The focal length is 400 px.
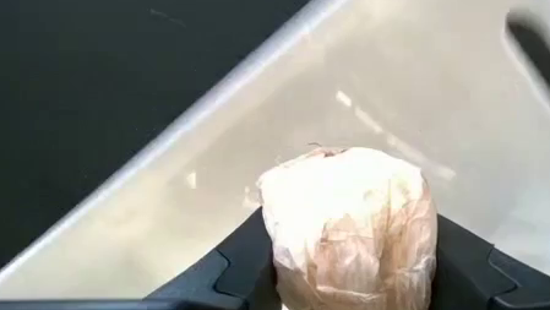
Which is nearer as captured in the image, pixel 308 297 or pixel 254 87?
pixel 308 297

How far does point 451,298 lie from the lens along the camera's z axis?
2.71 inches

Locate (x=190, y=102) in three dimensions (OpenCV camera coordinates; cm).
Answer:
(-4.2, -2.6, 20.5)

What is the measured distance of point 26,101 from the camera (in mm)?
207

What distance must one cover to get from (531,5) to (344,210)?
0.542 ft

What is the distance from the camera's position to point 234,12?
0.198 m

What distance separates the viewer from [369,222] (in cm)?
7.5

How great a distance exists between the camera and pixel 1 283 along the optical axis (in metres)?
0.218

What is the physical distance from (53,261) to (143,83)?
4.01 inches

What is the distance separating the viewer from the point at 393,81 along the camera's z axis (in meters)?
0.172

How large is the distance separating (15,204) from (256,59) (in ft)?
0.466

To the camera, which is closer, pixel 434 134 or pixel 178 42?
pixel 434 134

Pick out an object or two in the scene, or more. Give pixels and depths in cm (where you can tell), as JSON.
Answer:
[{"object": "white papery garlic bulb", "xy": [343, 239], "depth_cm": 7.4}, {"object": "open white basket", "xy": [436, 118]}]

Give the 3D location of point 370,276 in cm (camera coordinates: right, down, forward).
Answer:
(1.8, 2.3, 7.4)

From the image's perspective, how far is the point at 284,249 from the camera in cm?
7.9

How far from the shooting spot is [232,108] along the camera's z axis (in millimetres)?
201

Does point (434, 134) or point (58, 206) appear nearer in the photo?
point (434, 134)

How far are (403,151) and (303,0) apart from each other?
3.55 inches
